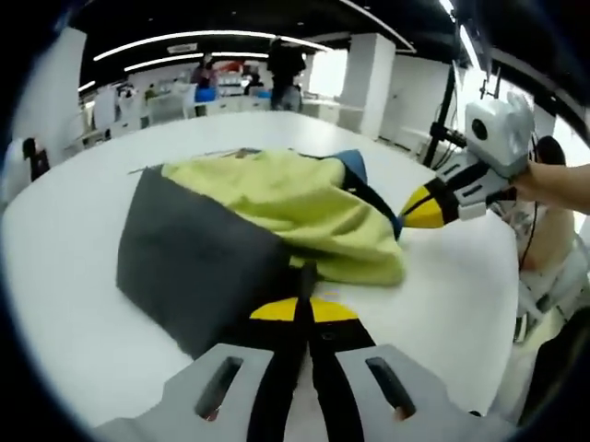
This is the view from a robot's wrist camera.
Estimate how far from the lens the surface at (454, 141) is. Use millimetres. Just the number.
493
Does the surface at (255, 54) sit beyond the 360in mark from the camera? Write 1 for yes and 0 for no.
0
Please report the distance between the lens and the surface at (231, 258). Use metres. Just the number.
0.114
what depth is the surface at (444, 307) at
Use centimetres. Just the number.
13.4
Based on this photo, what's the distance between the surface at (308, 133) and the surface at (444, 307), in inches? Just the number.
22.1
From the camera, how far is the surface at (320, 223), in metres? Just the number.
0.161
